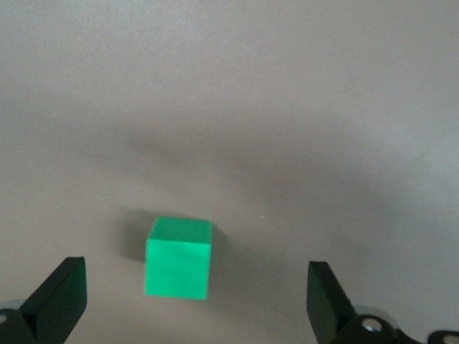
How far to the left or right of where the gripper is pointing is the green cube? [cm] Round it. left: 1 centimetre
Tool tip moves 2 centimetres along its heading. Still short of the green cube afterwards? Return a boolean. true
